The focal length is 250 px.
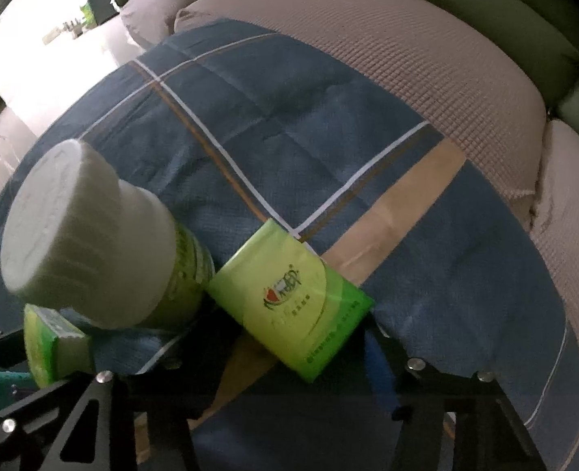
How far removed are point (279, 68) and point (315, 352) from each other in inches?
8.56

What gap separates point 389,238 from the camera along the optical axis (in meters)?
0.130

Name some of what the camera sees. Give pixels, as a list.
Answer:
- olive backrest [470,7]

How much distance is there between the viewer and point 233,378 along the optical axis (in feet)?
0.353

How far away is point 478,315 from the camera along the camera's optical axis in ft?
0.367

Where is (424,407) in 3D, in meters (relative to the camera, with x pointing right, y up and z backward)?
(0.042, -0.052, -0.055)

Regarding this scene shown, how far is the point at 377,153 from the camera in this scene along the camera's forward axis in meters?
0.152

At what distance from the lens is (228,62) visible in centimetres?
18.8

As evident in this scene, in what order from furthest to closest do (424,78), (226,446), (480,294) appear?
1. (424,78)
2. (480,294)
3. (226,446)

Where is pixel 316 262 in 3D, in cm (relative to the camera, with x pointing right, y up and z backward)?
(1.1, -1.1, -10.3)

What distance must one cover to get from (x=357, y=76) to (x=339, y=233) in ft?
0.510

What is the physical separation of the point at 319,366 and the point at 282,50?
0.860 ft

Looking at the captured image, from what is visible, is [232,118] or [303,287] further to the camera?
[232,118]

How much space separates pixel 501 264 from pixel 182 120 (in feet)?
0.812

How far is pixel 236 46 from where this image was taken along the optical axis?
0.202m

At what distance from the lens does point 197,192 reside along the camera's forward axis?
0.466 feet

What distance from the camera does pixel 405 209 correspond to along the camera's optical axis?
0.136m
